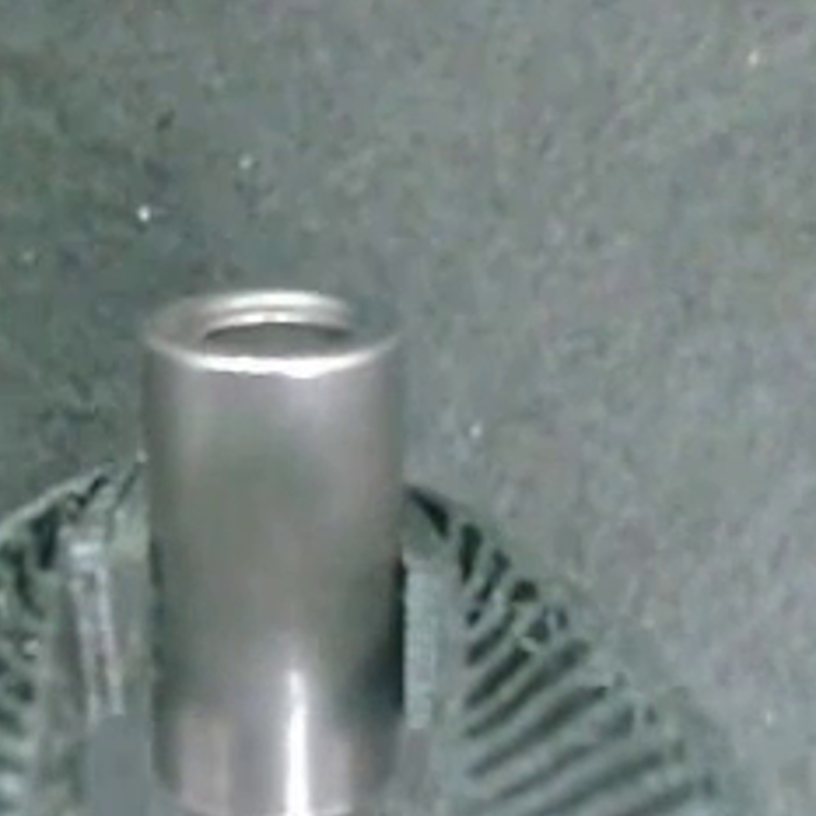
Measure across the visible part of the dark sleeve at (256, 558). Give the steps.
Actual span ≈ 1.8 cm
Opposite edges: (153, 562), (401, 554)
Span in the image = √((401 − 153)² + (562 − 554)²) = 248 px
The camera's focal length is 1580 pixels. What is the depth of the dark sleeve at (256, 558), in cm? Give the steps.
Distance from the camera = focal length × actual span ÷ span in the image = 1580 × 1.8 ÷ 248 = 11.5 cm
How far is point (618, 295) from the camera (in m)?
0.154
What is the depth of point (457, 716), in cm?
10.2
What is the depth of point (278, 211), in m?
0.157
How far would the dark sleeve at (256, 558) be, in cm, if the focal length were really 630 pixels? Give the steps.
Distance from the camera = focal length × actual span ÷ span in the image = 630 × 1.8 ÷ 248 = 4.6 cm
